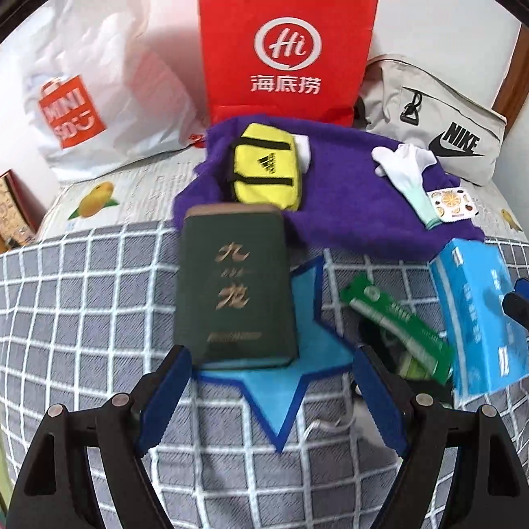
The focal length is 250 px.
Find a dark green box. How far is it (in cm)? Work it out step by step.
Position in the image: (234, 285)
Endpoints: (175, 288), (291, 283)
Size in the image = sqrt((291 - 175)^2 + (288 - 283)^2) = 116 px
Real size: about 7.7 cm
Distance = focal length * real size / size in the image = 250 * 7.7 / 116 = 16.6 cm
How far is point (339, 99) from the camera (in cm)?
28.8
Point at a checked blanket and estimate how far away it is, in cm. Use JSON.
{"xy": [85, 309], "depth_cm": 19.9}
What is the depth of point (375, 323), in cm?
21.5
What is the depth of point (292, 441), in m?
0.166
